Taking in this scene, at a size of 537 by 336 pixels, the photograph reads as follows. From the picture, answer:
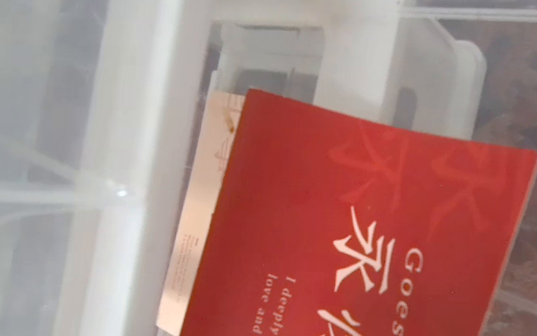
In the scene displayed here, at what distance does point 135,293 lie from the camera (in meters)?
0.08

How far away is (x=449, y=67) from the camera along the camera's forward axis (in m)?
0.19

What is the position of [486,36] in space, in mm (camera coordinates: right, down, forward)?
(92, -51, 180)

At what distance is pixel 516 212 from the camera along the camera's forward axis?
8.0cm

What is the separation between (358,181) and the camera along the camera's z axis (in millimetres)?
95

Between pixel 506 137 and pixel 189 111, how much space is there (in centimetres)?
13.7

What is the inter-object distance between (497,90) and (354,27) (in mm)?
77

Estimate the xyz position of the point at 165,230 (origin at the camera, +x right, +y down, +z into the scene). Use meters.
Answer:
(-0.019, 0.011, 0.086)

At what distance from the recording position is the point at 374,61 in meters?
0.13

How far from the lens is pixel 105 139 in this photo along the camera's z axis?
89 mm

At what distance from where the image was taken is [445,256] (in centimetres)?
8.4

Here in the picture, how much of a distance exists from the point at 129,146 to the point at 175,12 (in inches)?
0.91

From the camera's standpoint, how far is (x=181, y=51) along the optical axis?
83 millimetres
